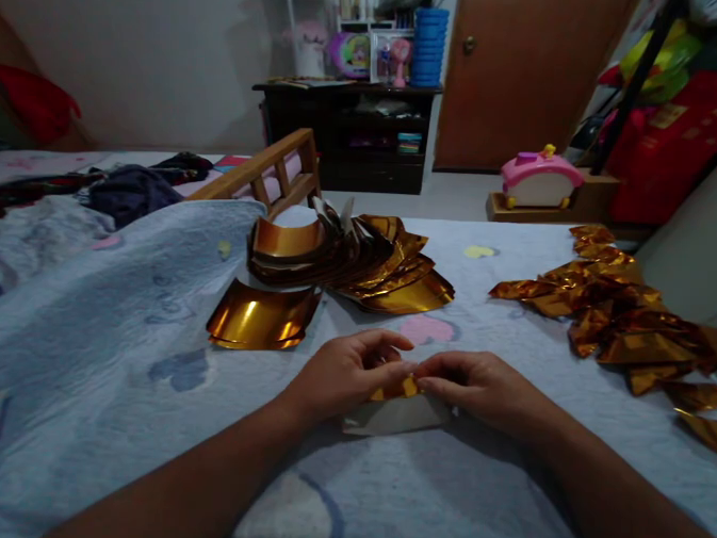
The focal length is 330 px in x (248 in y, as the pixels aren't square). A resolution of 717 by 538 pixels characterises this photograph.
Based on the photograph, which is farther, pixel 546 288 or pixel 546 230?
pixel 546 230

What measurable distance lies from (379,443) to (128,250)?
429 mm

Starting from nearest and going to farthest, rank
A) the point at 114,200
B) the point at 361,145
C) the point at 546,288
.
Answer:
the point at 546,288
the point at 114,200
the point at 361,145

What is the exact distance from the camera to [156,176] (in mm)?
632

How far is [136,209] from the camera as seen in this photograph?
1.882 feet

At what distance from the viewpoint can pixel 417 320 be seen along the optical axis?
1.401 feet

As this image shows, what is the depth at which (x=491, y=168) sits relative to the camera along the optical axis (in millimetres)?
2287

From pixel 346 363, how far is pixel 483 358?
12.3cm

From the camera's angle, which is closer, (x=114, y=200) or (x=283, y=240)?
(x=283, y=240)

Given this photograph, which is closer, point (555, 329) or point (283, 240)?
point (555, 329)

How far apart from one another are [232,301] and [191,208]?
0.841ft

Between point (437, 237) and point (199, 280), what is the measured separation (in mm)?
442

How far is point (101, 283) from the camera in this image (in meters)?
0.416

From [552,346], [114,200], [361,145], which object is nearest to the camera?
[552,346]

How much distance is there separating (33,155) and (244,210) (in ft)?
4.097

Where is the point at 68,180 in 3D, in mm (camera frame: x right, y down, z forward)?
(-773, -316, 941)

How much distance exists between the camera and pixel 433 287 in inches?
17.37

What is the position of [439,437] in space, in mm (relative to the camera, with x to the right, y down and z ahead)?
(75, 206, 297)

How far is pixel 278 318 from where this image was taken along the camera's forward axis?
0.406m

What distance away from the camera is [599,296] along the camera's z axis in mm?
402

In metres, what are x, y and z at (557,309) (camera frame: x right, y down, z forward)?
(0.258, 0.069, 0.411)

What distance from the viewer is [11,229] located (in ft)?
1.677

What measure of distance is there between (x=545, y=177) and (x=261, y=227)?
0.985 m
